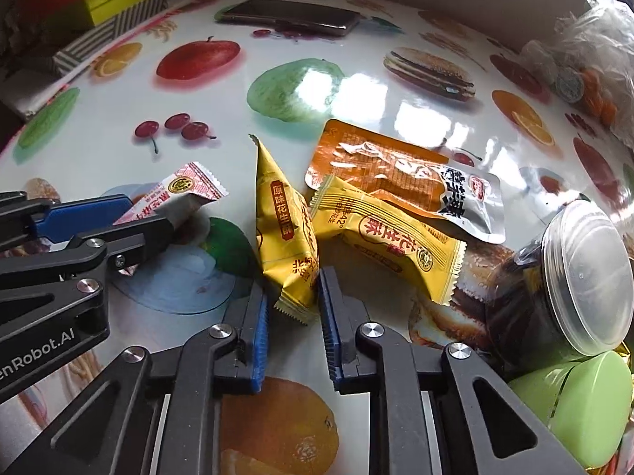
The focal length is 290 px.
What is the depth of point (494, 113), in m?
0.201
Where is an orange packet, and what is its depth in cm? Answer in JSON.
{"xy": [405, 175], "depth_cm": 15.2}
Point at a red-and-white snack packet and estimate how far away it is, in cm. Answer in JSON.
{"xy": [190, 187], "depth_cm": 13.6}
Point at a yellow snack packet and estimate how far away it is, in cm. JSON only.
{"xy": [418, 253], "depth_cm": 11.6}
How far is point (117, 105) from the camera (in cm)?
21.0
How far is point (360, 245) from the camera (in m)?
0.127
